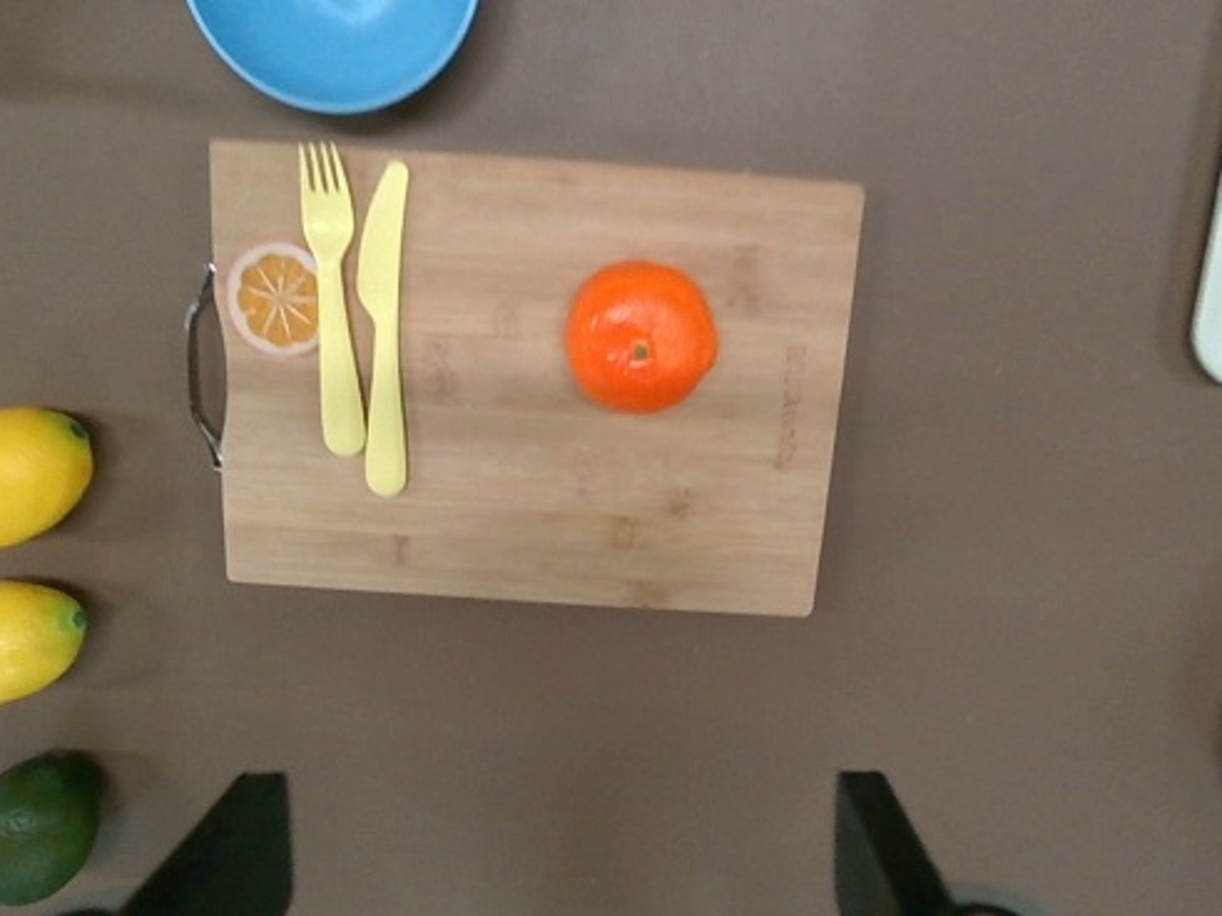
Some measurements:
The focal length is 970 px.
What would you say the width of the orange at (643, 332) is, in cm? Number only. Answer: 7.1
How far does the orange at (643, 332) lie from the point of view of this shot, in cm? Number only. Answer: 44.7
